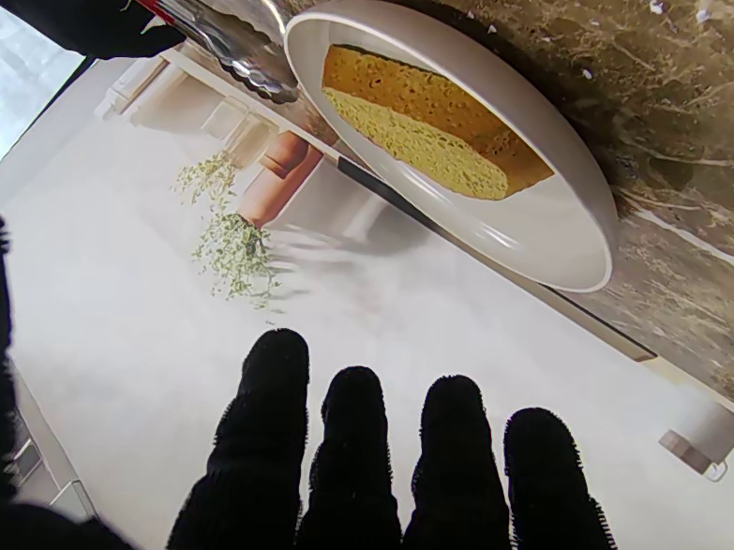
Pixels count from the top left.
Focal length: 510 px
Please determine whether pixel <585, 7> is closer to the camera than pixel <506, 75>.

yes

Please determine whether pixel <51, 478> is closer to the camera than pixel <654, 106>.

no

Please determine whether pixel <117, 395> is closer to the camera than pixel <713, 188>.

no

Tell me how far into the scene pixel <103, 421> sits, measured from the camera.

769 mm

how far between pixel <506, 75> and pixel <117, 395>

769 mm

